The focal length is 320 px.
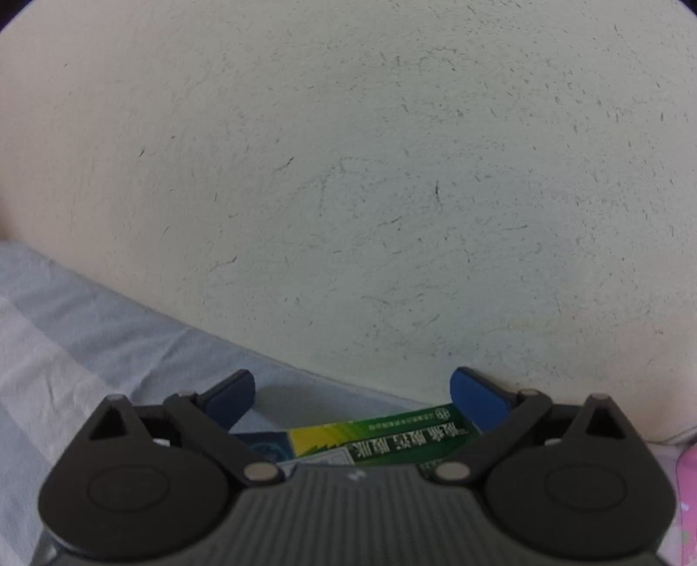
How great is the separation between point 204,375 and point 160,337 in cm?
3.9

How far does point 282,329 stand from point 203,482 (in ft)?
0.306

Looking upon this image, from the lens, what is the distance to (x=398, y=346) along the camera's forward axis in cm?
12.3

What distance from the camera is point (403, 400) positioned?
0.444ft

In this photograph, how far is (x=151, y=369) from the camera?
162 mm

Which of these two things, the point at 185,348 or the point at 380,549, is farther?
the point at 185,348

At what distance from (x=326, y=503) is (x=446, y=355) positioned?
0.275 ft

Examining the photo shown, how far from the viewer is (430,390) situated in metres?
0.129

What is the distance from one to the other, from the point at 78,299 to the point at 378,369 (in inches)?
8.73

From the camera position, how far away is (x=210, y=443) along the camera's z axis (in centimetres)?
6.2

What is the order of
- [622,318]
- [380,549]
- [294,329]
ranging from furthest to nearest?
[294,329] > [622,318] > [380,549]

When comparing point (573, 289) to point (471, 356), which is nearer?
point (573, 289)

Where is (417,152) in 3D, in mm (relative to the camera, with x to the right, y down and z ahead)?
(19, -44, 89)

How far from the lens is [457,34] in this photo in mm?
67

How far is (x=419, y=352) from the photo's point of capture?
0.398 feet

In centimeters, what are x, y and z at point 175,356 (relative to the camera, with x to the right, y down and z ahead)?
(-10.0, 3.3, 15.9)

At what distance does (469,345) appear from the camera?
0.113 metres
